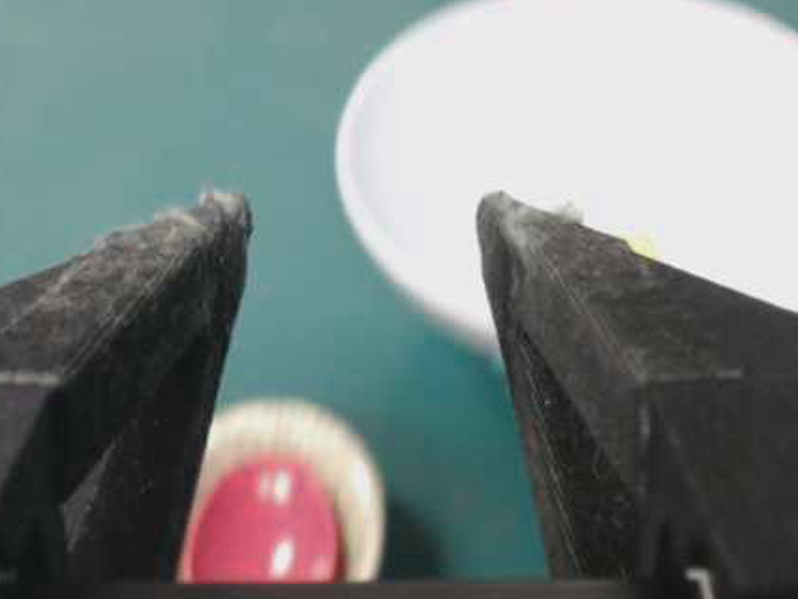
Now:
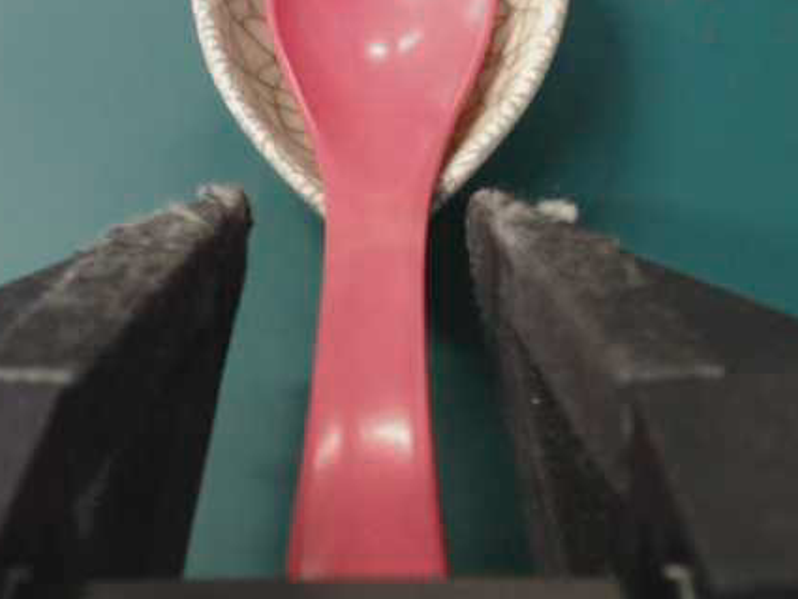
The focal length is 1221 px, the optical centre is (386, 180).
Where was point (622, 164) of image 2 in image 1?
out of view
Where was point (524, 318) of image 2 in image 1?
on the gripper
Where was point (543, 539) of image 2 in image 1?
on the gripper
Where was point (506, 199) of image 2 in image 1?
on the gripper
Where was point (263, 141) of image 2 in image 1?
out of view
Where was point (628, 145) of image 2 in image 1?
out of view
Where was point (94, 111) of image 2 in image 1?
out of view
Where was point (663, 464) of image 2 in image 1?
on the gripper
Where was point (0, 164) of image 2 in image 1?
out of view
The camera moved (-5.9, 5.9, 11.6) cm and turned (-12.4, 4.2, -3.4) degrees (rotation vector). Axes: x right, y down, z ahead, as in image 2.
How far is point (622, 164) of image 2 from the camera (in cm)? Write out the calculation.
In image 1: out of view, so can't triangulate
Depth: about 21.4 cm
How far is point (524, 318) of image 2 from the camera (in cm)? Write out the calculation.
In image 1: it moves with the camera, so can't triangulate
Depth: about 12.8 cm
